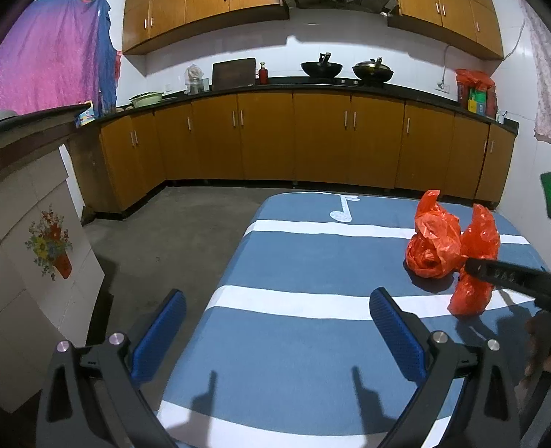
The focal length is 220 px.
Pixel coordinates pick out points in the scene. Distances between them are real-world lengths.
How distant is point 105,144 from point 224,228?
1035 millimetres

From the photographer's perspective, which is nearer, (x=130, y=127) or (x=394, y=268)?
(x=394, y=268)

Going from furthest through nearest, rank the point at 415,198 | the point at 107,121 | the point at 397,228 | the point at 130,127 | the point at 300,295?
the point at 415,198 → the point at 130,127 → the point at 107,121 → the point at 397,228 → the point at 300,295

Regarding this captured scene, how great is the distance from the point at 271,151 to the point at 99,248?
4.494 feet

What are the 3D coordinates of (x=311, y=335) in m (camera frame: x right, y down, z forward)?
(0.030, 0.093, 0.169)

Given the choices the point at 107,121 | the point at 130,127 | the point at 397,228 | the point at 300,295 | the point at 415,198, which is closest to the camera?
the point at 300,295

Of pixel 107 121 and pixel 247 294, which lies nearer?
pixel 247 294

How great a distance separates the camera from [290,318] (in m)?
0.185

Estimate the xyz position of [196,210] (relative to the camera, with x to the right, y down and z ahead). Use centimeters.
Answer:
(-54.4, -9.7, 146.6)

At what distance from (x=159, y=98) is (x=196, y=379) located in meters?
2.425

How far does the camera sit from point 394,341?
7.4 centimetres

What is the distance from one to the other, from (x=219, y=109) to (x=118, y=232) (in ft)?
3.702

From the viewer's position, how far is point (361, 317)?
0.179 meters

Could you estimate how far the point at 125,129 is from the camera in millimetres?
1249

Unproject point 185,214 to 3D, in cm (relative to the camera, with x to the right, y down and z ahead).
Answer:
(-60.5, -6.3, 141.9)

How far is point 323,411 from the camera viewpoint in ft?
0.361

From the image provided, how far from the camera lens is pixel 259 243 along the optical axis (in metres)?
0.284

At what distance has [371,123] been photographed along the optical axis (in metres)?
1.280

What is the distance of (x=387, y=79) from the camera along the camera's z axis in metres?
1.269

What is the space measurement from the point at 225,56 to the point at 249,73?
334mm

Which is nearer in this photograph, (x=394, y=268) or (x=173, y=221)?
(x=394, y=268)

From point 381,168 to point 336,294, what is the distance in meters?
1.478

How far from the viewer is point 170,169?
5.749 ft
